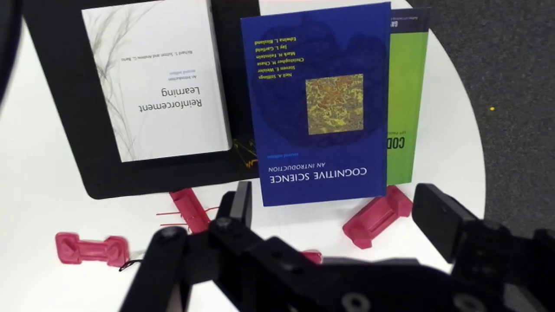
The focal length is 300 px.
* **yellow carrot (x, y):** not in the image
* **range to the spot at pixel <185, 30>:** 447 mm
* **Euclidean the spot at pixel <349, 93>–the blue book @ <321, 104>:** 40 mm
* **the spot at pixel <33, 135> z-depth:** 534 mm
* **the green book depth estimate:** 432 mm
